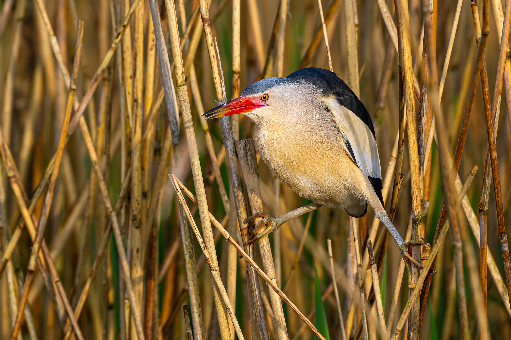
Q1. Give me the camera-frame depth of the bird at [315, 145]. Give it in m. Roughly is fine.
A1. 0.60 m

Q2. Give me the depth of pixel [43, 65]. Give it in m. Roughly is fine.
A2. 0.79 m

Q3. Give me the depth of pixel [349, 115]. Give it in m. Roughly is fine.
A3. 0.62 m

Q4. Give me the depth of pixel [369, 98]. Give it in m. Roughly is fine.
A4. 0.83 m

